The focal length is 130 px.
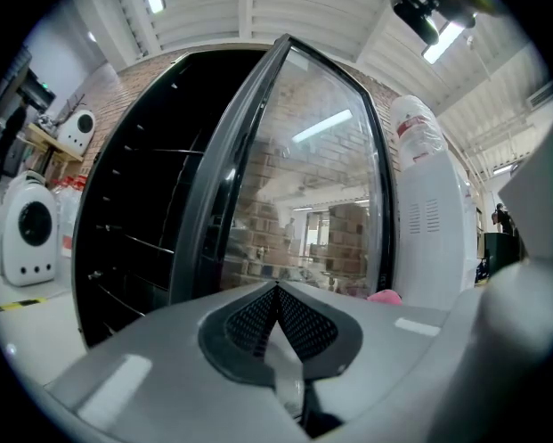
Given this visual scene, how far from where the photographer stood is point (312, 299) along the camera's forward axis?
7.6 centimetres

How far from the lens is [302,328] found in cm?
7.2

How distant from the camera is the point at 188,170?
0.444m

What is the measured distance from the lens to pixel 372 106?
0.975 feet

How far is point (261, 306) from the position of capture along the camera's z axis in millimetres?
86

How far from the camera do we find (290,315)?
8.6 cm

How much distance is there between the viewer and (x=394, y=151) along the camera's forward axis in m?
0.686

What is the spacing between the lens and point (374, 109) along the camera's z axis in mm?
294

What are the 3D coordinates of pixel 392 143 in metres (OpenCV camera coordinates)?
(0.838, -0.562, 0.696)

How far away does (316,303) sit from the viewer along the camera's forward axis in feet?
0.232

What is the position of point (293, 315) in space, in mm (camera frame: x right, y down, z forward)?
(12, 67, 83)

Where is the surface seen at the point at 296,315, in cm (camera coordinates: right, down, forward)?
(1.3, 6.4, 8.0)
